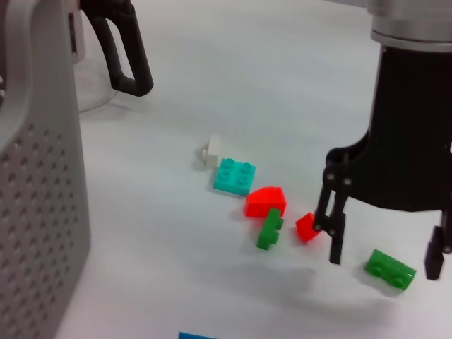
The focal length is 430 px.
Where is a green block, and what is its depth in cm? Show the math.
Location: (390, 268)
Edges: (384, 281), (395, 259)
Size in the image = √((395 - 384)² + (281 - 259)²) = 25 px
Real size ≈ 1.7 cm
Depth = focal length × real size / size in the image = 430 × 1.7 / 25 = 29.2 cm
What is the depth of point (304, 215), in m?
0.351
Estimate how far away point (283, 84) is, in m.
0.496
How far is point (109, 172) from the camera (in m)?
0.364
